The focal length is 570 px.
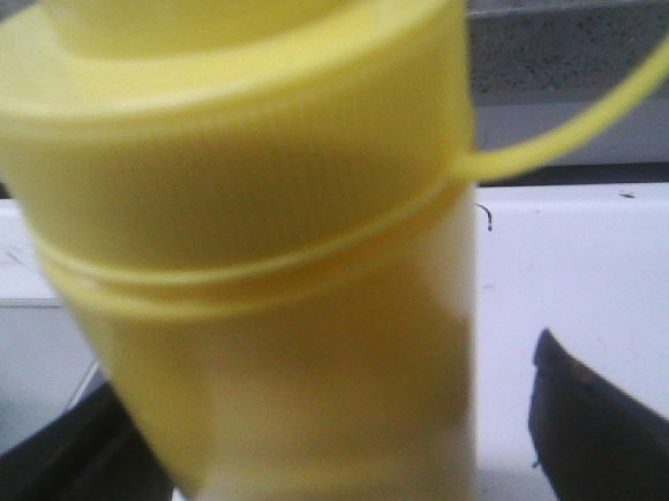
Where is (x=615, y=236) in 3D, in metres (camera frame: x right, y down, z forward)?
(0.136, -0.007, 0.275)

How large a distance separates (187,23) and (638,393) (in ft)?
0.634

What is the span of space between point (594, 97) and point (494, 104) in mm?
45

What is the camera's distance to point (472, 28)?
0.258m

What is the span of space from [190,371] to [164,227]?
0.026 metres

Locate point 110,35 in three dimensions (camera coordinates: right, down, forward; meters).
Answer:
(-0.047, -0.045, 0.119)

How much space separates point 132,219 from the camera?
0.082 m

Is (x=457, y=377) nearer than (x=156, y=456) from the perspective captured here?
No

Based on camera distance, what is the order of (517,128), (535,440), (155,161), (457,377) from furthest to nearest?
(517,128) → (457,377) → (535,440) → (155,161)

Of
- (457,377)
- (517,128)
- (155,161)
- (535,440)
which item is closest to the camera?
(155,161)

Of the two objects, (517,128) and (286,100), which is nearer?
(286,100)

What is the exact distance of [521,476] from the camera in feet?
0.620

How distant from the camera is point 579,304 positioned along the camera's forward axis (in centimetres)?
24.4

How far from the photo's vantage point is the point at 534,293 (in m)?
0.253

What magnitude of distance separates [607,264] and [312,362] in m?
0.210

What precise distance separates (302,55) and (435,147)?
49mm

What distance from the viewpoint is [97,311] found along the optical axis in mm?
97

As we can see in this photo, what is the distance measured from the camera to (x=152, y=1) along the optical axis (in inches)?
4.47

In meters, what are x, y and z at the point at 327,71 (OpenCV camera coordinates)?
(-0.001, -0.033, 0.104)

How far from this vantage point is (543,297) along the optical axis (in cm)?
25.1

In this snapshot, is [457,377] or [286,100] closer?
[286,100]

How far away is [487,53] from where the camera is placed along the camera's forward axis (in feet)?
0.861

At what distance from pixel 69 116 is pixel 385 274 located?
0.063 m
